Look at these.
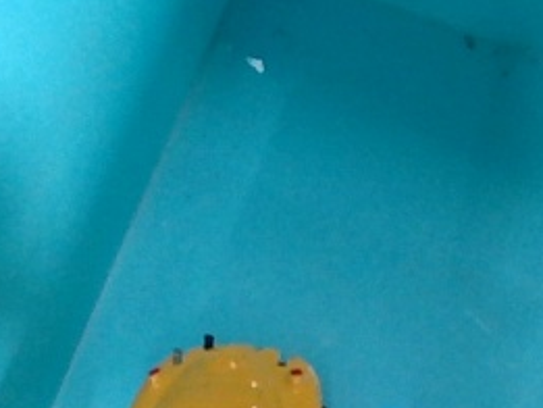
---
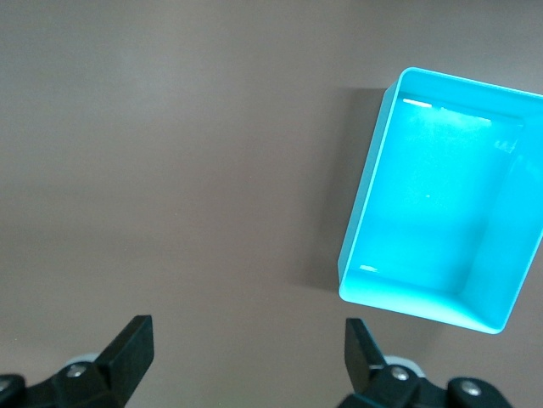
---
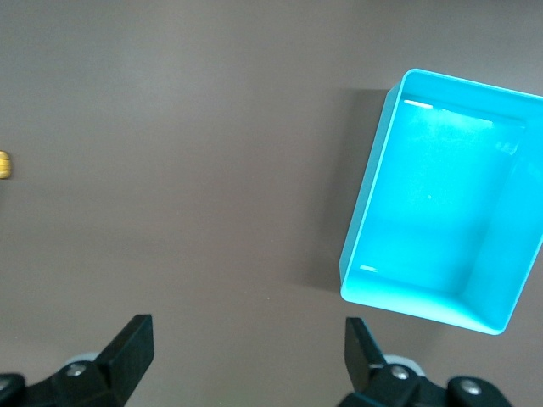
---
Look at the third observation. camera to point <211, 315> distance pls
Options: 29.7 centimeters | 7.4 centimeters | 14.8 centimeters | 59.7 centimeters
59.7 centimeters
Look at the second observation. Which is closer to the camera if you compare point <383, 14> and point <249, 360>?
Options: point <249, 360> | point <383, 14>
point <383, 14>
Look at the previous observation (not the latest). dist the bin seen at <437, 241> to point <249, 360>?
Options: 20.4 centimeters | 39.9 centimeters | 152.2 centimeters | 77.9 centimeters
39.9 centimeters
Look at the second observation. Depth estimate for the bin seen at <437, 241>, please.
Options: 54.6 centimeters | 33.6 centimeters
54.6 centimeters
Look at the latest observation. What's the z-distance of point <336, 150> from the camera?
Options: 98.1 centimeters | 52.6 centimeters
52.6 centimeters
